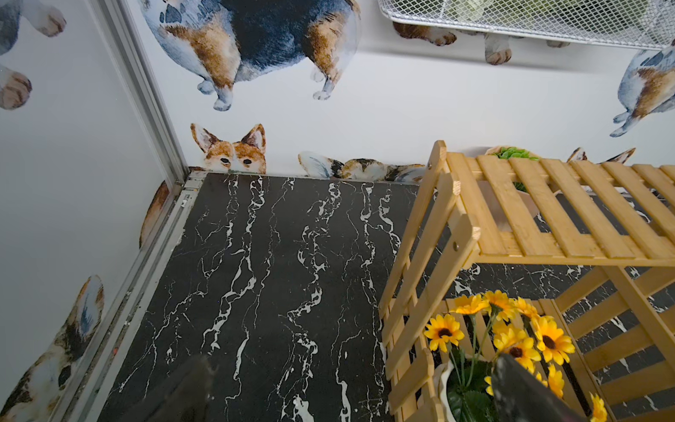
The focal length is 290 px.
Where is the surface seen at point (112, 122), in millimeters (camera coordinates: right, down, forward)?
(-337, -125, 449)

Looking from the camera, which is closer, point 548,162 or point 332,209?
point 548,162

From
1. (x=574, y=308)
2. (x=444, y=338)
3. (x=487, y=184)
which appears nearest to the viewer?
(x=487, y=184)

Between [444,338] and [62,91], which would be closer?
[444,338]

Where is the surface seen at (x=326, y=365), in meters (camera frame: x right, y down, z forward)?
(-0.014, 0.195, 0.390)

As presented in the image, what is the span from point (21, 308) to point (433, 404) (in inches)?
17.47

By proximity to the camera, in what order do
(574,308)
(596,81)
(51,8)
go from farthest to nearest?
(596,81) → (574,308) → (51,8)

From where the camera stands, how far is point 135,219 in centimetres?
51.8

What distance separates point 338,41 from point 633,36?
39.9 cm

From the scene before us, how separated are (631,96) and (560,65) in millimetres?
183

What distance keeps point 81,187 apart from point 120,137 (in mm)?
100

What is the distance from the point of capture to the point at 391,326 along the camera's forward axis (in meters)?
0.37

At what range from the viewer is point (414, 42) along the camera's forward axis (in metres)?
0.46

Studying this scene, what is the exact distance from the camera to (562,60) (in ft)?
1.58

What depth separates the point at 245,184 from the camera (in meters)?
0.60

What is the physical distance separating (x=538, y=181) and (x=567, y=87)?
44.4 centimetres

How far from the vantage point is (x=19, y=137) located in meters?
0.32

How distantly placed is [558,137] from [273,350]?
67.3 cm

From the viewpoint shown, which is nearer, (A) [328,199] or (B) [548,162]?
(B) [548,162]

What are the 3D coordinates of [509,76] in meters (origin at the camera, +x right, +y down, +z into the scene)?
(0.313, -0.229, 0.499)

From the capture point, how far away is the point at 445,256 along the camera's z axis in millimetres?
200

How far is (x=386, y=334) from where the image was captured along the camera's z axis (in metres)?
0.39

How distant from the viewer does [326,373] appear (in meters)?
0.39
